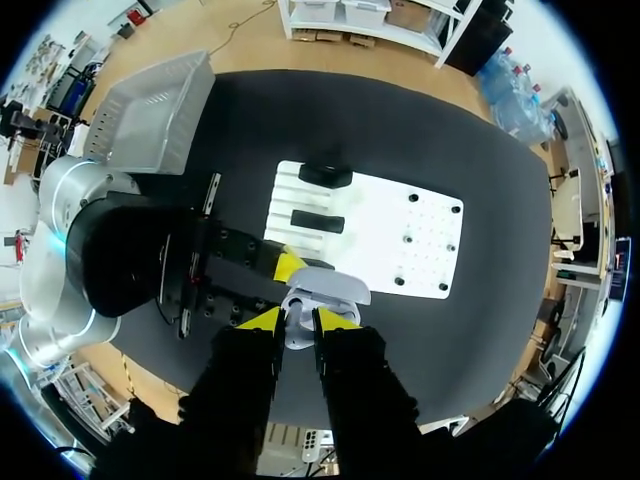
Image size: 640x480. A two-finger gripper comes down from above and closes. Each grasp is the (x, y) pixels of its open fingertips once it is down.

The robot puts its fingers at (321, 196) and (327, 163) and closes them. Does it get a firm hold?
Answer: Yes

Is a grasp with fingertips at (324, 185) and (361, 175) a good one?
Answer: No

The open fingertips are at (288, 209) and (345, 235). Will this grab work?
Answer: Yes

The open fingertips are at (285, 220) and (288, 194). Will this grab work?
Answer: No

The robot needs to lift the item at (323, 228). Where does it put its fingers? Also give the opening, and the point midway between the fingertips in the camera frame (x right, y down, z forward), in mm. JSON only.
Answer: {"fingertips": [[314, 237], [319, 206]], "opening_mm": 42, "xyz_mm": [13, -15, 277]}

